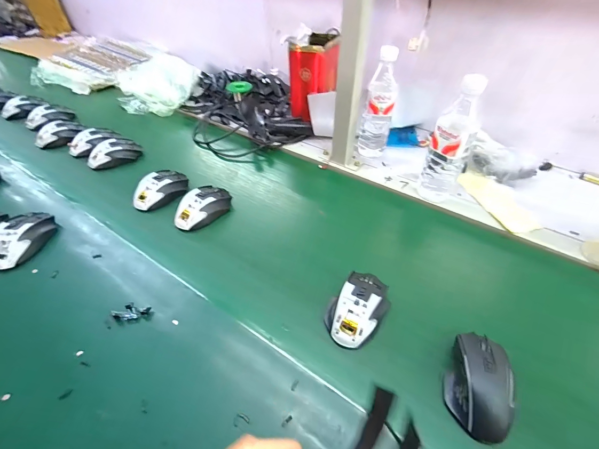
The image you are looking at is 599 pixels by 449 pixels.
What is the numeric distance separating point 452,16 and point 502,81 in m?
0.181

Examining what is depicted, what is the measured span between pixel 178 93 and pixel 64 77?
1.556 ft

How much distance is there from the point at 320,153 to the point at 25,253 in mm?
597

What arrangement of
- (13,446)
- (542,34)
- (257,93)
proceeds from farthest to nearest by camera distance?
(257,93), (542,34), (13,446)

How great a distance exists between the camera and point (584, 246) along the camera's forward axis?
524mm

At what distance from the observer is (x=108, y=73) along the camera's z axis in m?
1.009

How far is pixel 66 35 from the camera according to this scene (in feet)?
4.626

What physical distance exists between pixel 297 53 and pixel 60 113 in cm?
68.4

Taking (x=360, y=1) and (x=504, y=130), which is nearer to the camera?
(x=360, y=1)

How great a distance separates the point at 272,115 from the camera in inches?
33.74

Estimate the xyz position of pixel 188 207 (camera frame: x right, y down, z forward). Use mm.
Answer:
(-205, -32, 563)

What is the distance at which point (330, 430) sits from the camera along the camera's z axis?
1.099ft

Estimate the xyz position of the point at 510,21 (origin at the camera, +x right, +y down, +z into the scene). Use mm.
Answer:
(426, -410, 615)

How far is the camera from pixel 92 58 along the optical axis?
1111mm

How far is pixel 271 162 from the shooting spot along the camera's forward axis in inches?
29.79

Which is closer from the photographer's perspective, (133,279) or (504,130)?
(133,279)

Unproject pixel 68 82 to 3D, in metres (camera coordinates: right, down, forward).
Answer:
(-0.759, -0.468, 1.002)

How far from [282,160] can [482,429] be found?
2.043ft

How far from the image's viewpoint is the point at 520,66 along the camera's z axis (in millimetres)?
651

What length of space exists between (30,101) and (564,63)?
4.360 feet

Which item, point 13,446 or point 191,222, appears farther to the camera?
point 191,222

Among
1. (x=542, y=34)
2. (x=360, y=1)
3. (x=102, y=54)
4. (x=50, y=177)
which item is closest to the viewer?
(x=360, y=1)

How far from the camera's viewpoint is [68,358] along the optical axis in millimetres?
392
